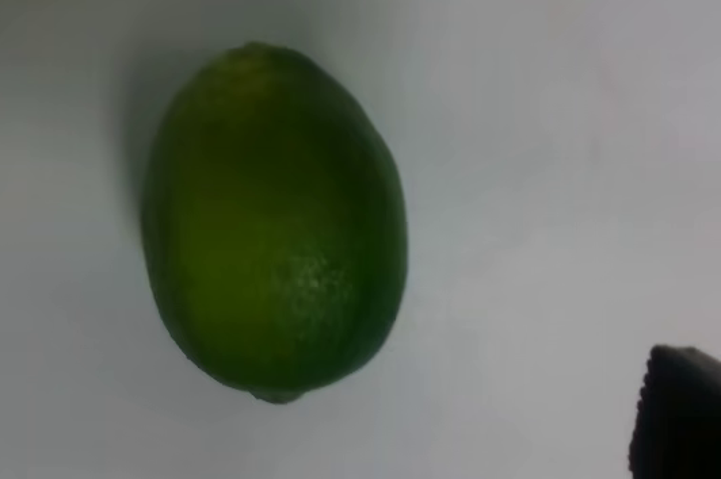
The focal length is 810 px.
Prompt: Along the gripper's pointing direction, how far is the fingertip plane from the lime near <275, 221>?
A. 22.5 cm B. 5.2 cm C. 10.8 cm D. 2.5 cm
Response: B.

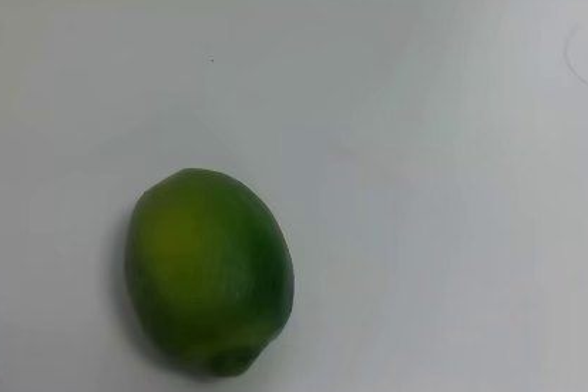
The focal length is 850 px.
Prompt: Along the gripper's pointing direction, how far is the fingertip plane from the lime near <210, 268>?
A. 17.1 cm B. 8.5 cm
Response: A.

